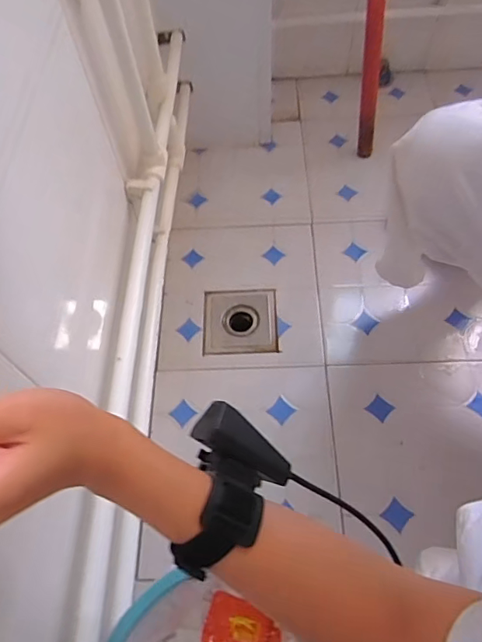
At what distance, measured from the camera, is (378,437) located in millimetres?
702

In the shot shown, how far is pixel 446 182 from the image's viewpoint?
0.439m

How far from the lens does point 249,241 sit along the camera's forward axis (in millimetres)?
905

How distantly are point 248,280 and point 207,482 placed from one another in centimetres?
59.9

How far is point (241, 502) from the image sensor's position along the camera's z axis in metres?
0.280

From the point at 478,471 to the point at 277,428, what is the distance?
28.4 centimetres

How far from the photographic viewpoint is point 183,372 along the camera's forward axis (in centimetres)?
76.5

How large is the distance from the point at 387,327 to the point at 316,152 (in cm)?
44.0

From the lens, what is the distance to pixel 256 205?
0.943m

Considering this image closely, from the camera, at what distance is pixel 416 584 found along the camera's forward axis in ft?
0.978

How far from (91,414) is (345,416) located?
0.529 metres

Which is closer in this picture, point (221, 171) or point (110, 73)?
point (110, 73)

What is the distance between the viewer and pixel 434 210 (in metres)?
0.462

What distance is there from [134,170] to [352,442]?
49.2cm

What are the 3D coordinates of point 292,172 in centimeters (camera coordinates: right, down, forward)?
(10.7, -30.6, 98.3)

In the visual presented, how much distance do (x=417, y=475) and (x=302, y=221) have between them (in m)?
0.496

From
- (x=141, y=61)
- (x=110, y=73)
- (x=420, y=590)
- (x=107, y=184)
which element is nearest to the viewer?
(x=420, y=590)

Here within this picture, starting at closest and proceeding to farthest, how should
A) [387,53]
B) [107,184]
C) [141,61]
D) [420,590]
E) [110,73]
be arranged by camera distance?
[420,590] → [110,73] → [107,184] → [141,61] → [387,53]

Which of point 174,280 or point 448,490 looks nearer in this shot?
point 448,490

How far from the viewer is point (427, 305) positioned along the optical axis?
2.651 feet

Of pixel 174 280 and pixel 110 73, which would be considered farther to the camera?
pixel 174 280

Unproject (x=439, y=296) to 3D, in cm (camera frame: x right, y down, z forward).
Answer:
(34.0, -4.2, 81.4)

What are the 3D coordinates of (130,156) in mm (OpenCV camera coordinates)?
(-142, -213, 615)
